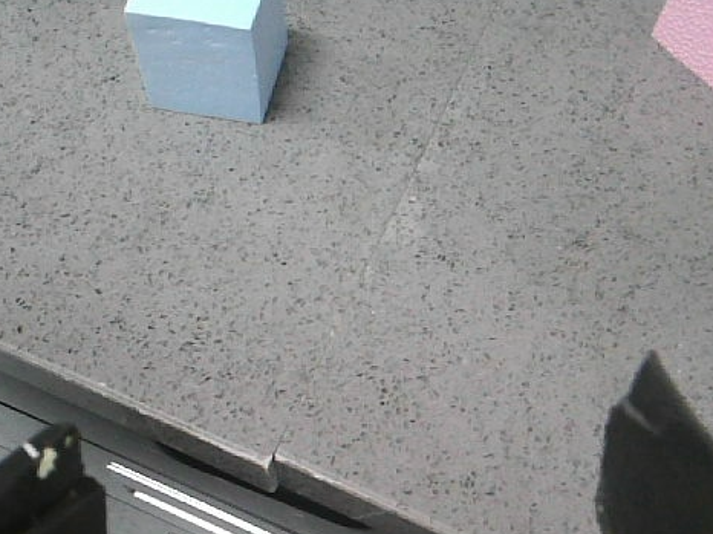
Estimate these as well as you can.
What distance separates the surface at x=536, y=46 from the camera, in inches? Answer: Relative to the camera, the surface at x=536, y=46 sits at a depth of 16.4in.
How far away from the viewer does the surface at x=582, y=158 sit, in inches? Answer: The depth at the surface at x=582, y=158 is 14.8in.
Judge whether the surface at x=577, y=355 lies more than 10in away from the camera. Answer: Yes.
